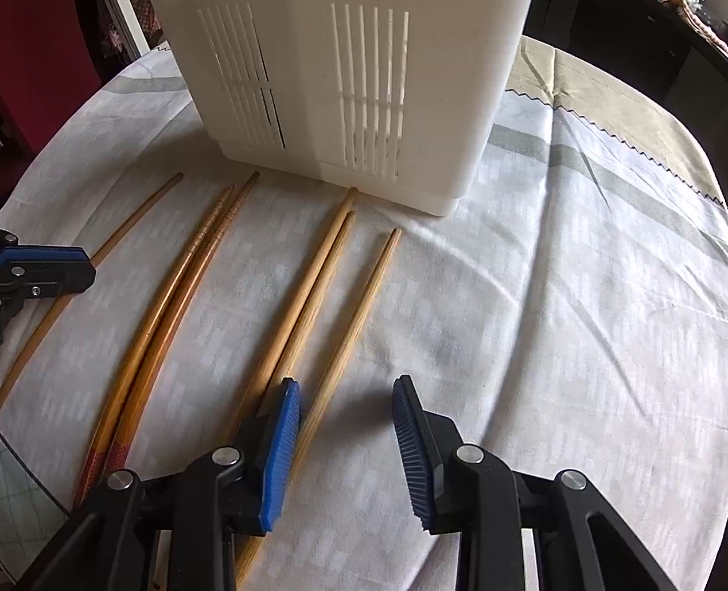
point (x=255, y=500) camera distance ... 6.5cm
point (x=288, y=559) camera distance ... 10.1cm
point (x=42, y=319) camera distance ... 13.8cm
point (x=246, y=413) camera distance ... 12.2cm
